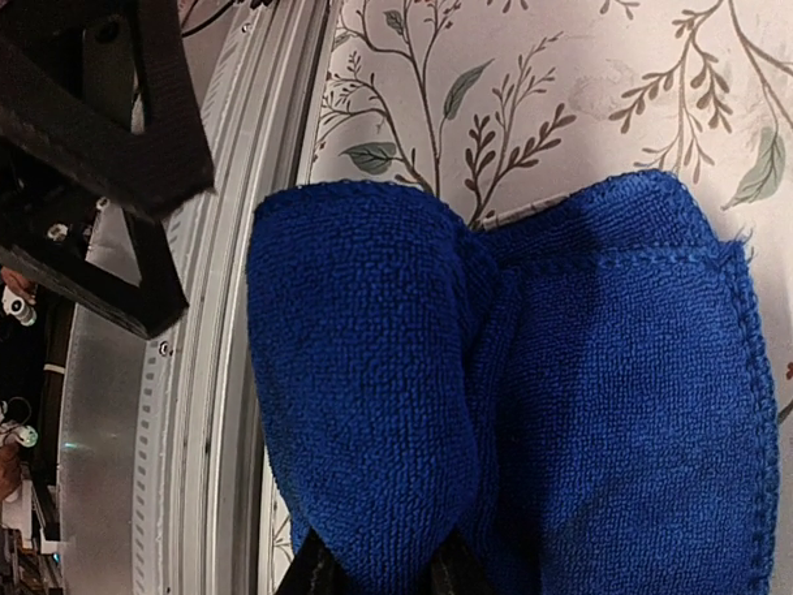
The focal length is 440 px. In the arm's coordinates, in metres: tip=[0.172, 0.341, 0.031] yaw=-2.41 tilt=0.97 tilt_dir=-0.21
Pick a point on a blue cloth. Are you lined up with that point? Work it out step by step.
Blue cloth: pixel (546, 384)
Where the gripper would land if it went straight down: (384, 535)
Gap right in the image ≈ 0.034 m
Gap up in the image ≈ 0.033 m
Image right, in the arm's axes = (cos(yaw), sin(yaw)) = (cos(-2.41), sin(-2.41)) = (-0.744, -0.668)
Image up, in the arm's axes = (-sin(yaw), cos(yaw)) = (0.668, -0.744)
Move = gap right × image right + gap up × image up = 0.034 × (-0.744, -0.668) + 0.033 × (0.668, -0.744) = (-0.003, -0.047) m
Goal = tip + move = (0.172, 0.341) + (-0.003, -0.047) = (0.169, 0.294) m
Distance to move = √((-0.003)² + (-0.047)²) = 0.047 m
Lined up (within 0.02 m)? 0.047 ≥ 0.02, so no
